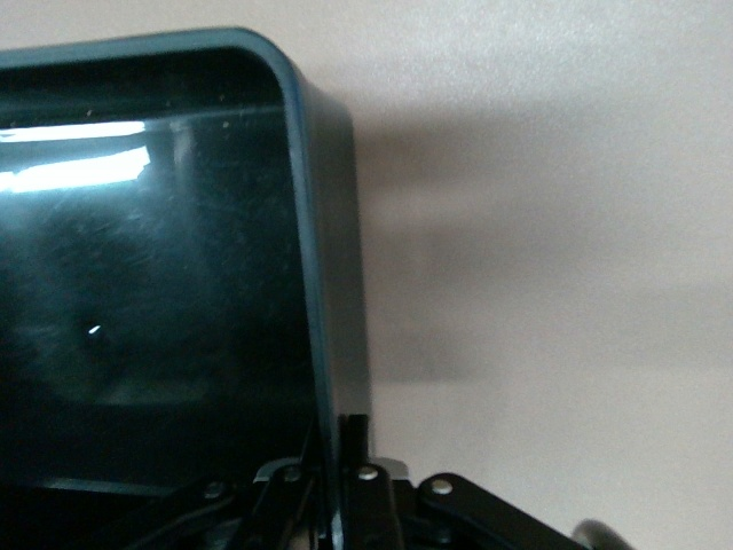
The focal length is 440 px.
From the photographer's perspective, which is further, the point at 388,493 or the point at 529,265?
the point at 529,265

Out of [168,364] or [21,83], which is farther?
[168,364]

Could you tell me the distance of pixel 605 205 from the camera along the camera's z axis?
18.3cm

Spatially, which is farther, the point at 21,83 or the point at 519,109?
the point at 519,109

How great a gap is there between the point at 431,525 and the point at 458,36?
167mm

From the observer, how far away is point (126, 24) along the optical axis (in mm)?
190

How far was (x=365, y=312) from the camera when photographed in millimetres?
220

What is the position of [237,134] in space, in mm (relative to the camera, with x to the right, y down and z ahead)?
(-62, -67, 207)

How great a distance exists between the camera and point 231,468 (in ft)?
0.854

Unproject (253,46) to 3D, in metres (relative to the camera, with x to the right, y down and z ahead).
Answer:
(-0.026, -0.053, 0.101)

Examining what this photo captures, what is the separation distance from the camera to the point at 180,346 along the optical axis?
0.251 metres

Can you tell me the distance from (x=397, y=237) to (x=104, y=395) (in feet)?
0.688

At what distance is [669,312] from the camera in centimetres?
19.4

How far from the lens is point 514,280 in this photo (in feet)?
0.660

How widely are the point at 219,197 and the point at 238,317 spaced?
0.065 m

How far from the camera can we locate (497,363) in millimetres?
218

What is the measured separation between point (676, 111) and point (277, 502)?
19.1cm

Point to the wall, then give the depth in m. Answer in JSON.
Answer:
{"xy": [326, 288], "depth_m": 0.123}
